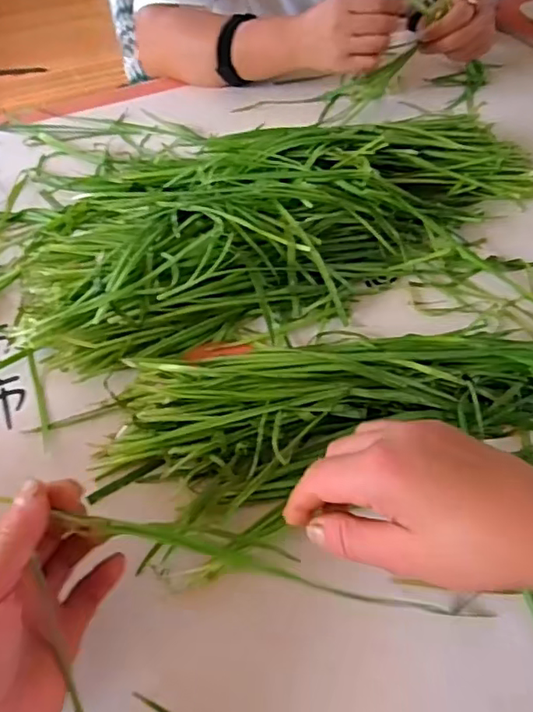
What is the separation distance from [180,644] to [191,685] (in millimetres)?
21

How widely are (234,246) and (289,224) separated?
1.95 inches

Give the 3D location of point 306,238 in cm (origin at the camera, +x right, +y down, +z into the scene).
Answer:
(3.2, -9.5, 46.2)

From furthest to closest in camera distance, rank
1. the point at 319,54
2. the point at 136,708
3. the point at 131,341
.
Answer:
the point at 319,54, the point at 131,341, the point at 136,708

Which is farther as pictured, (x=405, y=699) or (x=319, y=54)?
(x=319, y=54)

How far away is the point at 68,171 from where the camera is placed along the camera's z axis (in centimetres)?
60.3

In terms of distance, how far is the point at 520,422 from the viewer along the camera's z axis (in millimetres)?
404

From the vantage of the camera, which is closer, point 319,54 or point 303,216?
point 303,216

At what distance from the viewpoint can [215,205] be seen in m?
0.473

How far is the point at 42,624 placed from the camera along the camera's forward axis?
0.288m

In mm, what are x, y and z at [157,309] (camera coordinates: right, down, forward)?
(-84, -36, 442)

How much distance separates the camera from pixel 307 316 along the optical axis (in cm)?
46.5

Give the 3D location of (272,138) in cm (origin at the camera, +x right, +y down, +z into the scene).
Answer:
(0.6, -20.5, 52.9)

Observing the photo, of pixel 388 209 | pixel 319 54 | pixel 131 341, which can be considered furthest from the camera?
pixel 319 54

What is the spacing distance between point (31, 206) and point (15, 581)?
0.406 metres

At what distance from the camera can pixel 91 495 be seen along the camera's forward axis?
38.6cm

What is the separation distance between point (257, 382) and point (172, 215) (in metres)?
0.175

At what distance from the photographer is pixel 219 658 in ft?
1.090

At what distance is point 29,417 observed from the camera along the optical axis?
1.392 ft

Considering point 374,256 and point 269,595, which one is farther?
point 374,256

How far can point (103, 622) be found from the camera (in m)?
0.342

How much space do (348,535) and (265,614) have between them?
9.5 centimetres

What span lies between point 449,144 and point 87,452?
0.432 m
